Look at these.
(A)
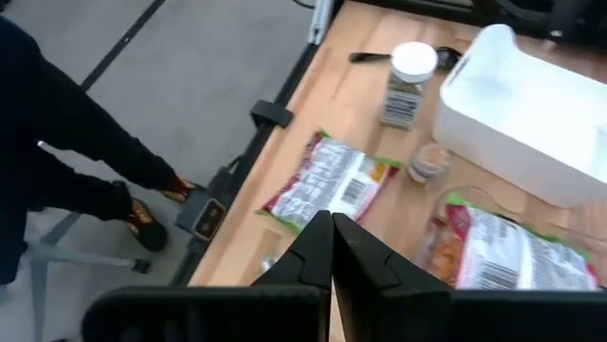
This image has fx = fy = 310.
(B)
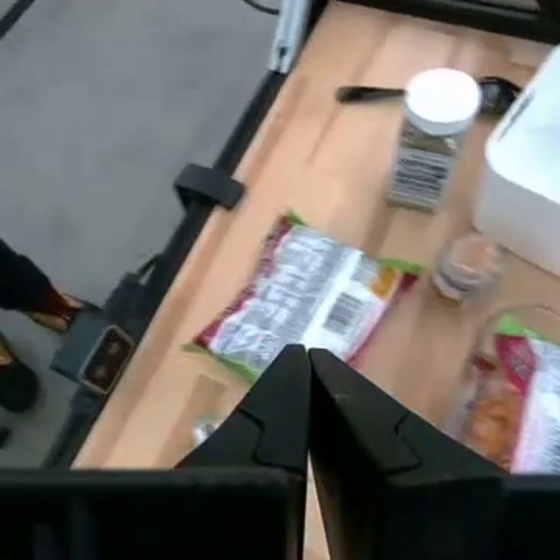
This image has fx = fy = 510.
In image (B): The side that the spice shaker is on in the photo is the right.
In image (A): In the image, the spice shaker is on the right.
